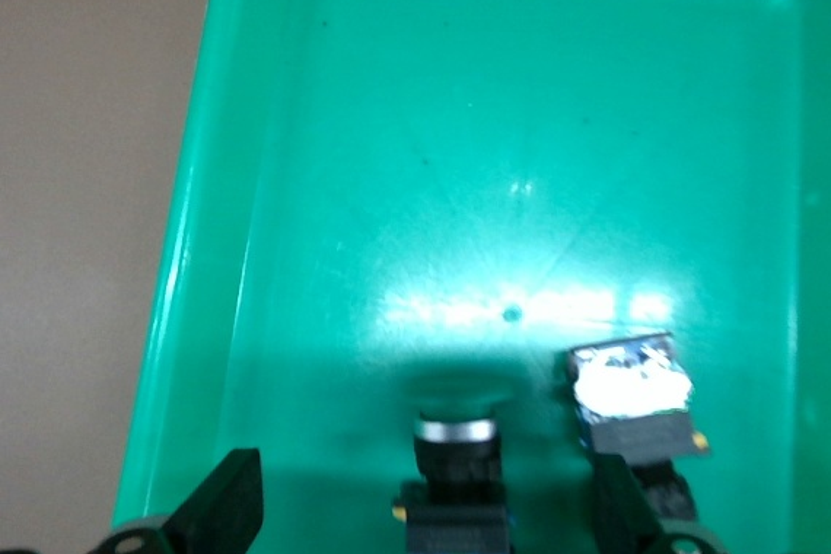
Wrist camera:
<question>how much sideways and how much vertical for the gripper to target the green tray @ <493, 139>
In cm, please. Format: JSON Count left and down as positive.</question>
<answer>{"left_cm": -2.1, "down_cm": -10.1}</answer>
